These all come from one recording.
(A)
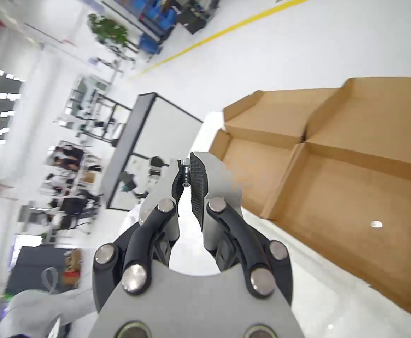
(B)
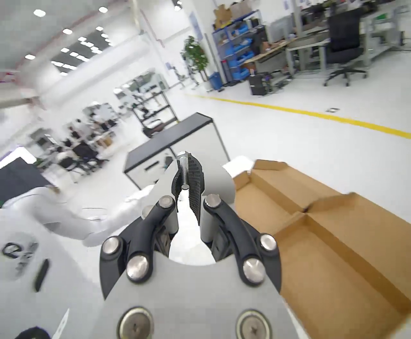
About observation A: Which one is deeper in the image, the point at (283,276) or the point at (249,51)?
the point at (249,51)

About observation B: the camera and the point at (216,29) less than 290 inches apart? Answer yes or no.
yes

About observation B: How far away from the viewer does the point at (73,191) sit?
158.9 inches

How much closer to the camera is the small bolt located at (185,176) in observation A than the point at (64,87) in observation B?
181.3 inches

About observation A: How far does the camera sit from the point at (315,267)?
14.7 inches

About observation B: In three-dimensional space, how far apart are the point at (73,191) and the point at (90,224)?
176.5 inches

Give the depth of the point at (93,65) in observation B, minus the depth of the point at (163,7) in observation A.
30.8 inches

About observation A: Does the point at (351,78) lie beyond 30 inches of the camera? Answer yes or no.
no

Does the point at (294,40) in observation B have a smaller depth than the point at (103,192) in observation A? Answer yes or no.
no

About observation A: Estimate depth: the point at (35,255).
128.7 inches

